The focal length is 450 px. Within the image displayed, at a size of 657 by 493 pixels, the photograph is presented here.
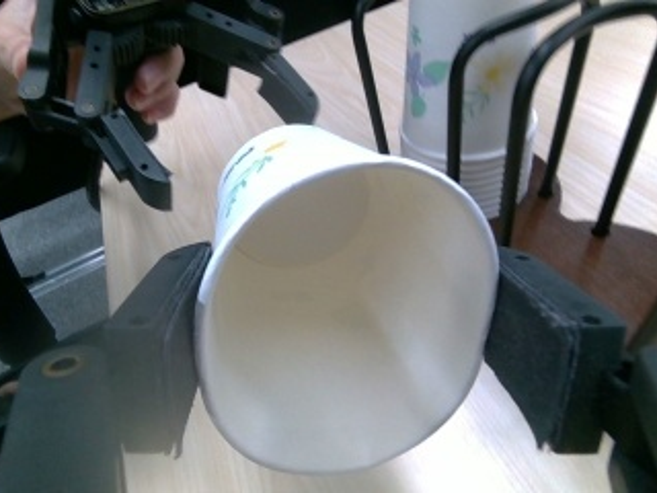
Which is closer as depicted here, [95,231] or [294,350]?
[294,350]

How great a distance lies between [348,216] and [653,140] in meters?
0.251

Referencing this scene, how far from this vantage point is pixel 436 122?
0.222 meters

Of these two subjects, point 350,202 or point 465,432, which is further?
point 465,432

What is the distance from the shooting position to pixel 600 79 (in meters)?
0.350

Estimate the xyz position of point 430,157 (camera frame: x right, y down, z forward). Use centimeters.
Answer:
(5.3, -4.7, 23.6)

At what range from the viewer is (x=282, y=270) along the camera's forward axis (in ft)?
0.516

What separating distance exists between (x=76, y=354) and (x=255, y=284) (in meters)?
0.077

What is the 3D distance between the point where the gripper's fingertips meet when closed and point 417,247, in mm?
21

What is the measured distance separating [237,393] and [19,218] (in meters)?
2.038

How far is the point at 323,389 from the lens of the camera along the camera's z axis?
0.105 meters

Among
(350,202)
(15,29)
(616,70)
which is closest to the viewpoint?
(350,202)

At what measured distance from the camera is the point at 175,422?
0.229ft

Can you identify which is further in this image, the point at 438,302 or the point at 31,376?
the point at 438,302

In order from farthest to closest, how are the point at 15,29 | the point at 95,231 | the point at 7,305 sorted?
1. the point at 95,231
2. the point at 7,305
3. the point at 15,29

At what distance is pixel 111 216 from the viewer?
0.357 metres

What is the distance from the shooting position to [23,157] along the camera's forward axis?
378mm

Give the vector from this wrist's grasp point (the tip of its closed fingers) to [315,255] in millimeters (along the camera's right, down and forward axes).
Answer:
(-8, -3, 49)

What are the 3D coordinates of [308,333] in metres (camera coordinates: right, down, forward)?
(-0.006, 0.024, 0.125)

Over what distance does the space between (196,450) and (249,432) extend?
148 mm

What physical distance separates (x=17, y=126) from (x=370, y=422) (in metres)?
0.442

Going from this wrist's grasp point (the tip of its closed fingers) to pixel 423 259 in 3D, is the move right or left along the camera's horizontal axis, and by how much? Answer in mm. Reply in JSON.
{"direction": "right", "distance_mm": 21}

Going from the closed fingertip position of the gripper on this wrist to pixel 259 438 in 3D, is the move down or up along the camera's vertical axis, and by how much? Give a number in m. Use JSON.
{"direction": "down", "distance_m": 0.031}

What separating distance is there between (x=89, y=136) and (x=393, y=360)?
0.149 metres

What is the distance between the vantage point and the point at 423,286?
112 mm

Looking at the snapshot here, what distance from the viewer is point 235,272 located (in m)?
0.139

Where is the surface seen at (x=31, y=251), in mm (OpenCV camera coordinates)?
(-1073, 19, 1552)
